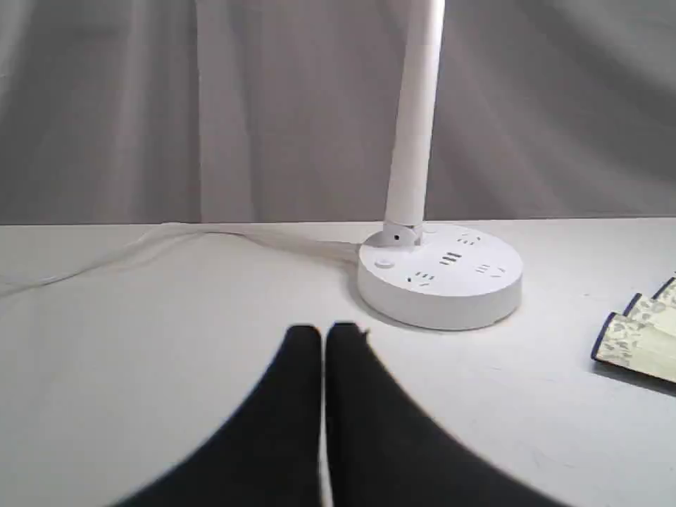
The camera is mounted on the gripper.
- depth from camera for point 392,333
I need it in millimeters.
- 513 millimeters.
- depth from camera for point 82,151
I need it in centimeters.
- 137.1 centimeters.
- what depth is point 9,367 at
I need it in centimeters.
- 46.8 centimeters.
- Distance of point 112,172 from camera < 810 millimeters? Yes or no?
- No.
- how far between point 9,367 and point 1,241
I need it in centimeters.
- 23.8 centimeters.
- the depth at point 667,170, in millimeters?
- 1547 millimeters.
